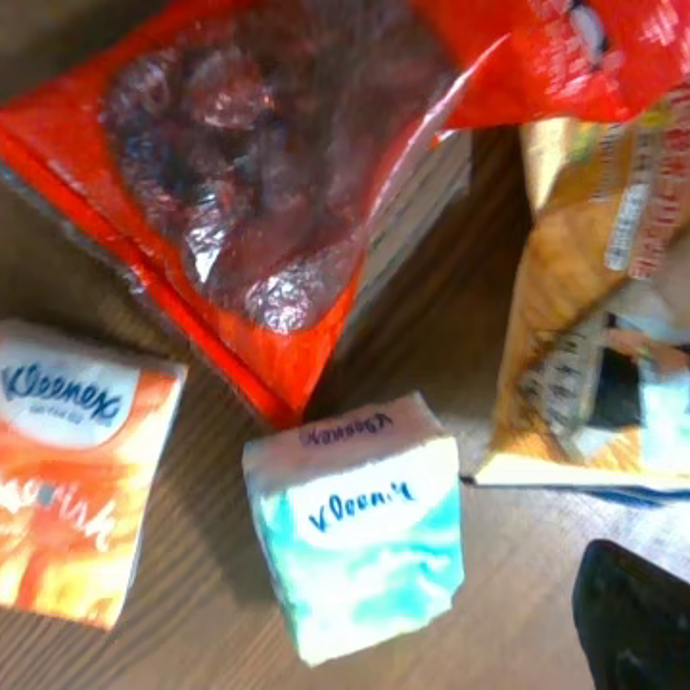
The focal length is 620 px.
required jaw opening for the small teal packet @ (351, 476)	54 mm
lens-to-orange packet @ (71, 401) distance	157 mm
